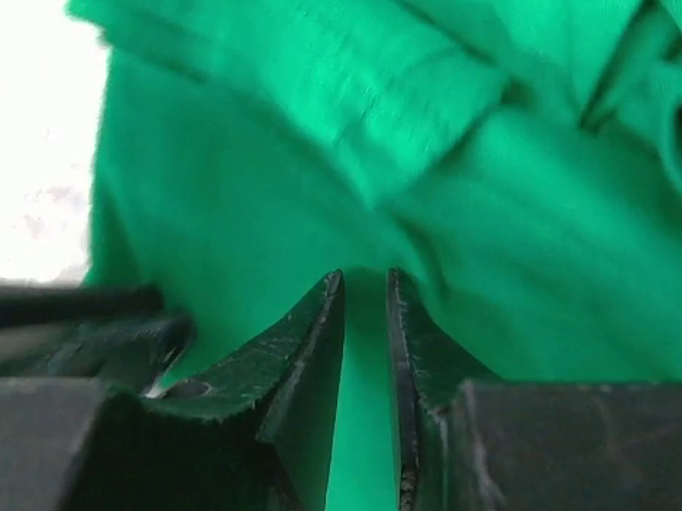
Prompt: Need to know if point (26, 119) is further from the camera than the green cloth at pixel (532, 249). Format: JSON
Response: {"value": true}

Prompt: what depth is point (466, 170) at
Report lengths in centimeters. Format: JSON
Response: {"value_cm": 12.2}

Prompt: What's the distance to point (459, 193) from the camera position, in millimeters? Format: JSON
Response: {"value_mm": 125}

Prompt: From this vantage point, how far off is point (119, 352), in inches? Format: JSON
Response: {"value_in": 6.7}

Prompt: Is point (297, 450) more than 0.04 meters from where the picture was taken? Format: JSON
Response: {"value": true}

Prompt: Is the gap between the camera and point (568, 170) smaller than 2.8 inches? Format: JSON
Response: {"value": false}

